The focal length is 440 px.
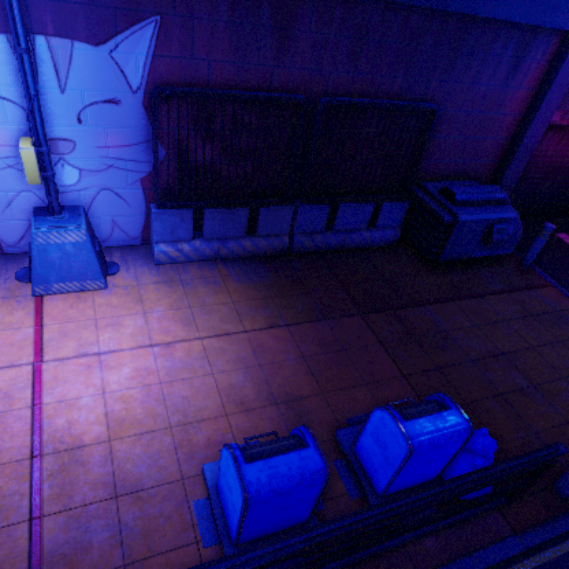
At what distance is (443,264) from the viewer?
9.23m

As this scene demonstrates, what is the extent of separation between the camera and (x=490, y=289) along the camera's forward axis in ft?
29.1

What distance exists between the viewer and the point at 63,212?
21.6ft

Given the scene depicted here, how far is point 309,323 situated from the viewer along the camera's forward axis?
23.5 feet

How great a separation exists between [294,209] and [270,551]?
618 centimetres

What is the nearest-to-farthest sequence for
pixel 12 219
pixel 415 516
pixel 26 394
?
pixel 415 516 < pixel 26 394 < pixel 12 219

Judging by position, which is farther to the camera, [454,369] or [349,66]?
[349,66]

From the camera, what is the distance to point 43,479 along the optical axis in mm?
4499

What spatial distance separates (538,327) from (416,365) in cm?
300

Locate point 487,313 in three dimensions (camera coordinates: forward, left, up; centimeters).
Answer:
(820, -380, -58)

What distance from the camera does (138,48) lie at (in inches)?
245

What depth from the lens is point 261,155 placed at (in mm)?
7353

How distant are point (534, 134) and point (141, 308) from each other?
8749 mm

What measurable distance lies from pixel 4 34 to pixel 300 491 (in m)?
6.34

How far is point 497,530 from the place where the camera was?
4882 mm

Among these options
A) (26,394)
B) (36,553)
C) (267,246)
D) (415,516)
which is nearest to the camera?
(36,553)

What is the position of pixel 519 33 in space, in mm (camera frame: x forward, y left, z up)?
(8266, -4210, 4467)

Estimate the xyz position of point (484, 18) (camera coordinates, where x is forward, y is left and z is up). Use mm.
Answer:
(7841, -3402, 4483)

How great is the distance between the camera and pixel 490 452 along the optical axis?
5.17m

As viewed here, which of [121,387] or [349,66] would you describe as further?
[349,66]

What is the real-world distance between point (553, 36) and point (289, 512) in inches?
376

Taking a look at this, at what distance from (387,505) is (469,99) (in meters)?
7.95

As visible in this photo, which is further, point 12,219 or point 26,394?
point 12,219
